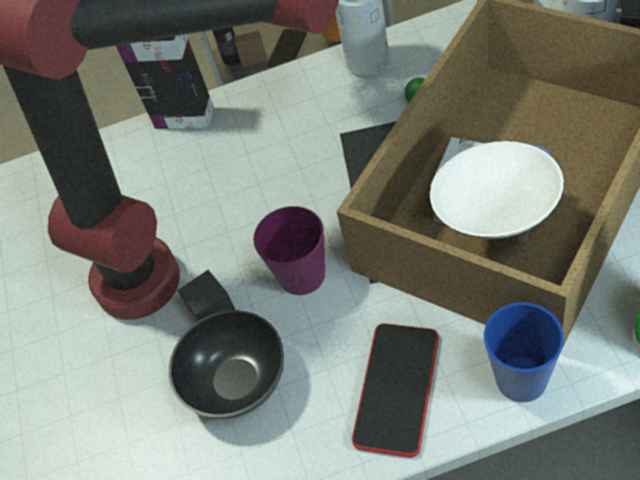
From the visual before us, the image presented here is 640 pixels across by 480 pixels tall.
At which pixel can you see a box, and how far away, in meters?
(168, 82), 1.152 meters

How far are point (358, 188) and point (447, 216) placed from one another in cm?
10.2

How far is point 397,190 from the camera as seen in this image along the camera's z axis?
1.053 metres

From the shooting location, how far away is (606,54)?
1066mm

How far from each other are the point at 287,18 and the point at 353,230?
0.781 feet

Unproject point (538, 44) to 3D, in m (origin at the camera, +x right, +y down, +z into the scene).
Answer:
(0.281, -0.251, 1.112)

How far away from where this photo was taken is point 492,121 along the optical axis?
1.133 meters

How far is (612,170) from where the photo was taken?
1055 mm

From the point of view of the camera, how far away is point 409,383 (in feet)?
3.058

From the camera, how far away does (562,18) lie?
105.8 cm

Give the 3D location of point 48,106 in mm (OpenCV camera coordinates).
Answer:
(-258, -127, 822)

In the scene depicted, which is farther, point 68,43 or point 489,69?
point 489,69

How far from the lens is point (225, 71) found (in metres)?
2.526

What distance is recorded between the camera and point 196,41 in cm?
264.6

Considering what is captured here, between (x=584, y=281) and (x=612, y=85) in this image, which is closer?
(x=584, y=281)

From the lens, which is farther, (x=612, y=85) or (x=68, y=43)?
(x=612, y=85)

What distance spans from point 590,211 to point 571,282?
0.213m

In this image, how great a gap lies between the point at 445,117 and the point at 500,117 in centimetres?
7.9
